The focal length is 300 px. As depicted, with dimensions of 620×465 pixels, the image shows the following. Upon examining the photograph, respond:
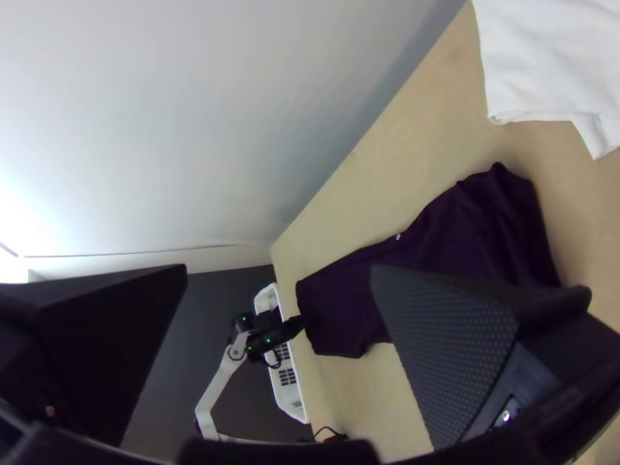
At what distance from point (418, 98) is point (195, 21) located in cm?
35.6

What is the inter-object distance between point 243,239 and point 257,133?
0.790 m

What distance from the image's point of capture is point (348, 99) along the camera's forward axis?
1.961 ft

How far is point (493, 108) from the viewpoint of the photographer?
0.251 m

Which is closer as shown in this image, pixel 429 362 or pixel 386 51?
pixel 429 362

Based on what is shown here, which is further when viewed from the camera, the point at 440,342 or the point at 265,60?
the point at 265,60

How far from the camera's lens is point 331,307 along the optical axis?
698 mm

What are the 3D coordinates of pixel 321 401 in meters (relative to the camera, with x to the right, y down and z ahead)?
(0.047, 0.529, 0.814)

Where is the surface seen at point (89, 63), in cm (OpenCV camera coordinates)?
(-35.1, -26.3, 31.5)

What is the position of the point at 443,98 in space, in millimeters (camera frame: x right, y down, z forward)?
(191, -179, 352)

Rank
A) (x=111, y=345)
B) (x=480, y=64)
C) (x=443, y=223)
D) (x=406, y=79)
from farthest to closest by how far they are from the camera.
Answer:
(x=406, y=79) > (x=443, y=223) > (x=480, y=64) > (x=111, y=345)

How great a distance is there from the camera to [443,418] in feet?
0.211

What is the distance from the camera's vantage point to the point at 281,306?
3.386 feet

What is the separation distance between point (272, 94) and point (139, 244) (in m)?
0.949

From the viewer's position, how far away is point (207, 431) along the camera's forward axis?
60.1cm

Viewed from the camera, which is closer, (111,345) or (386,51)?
(111,345)

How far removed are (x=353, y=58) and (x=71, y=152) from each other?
64.8 centimetres

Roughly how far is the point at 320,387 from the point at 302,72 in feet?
2.725

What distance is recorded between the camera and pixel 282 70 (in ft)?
1.573

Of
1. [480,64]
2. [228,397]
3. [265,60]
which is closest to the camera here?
[480,64]

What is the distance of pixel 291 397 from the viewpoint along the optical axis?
121.9cm

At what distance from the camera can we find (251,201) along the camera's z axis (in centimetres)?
99.2

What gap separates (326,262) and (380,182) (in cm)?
27.4
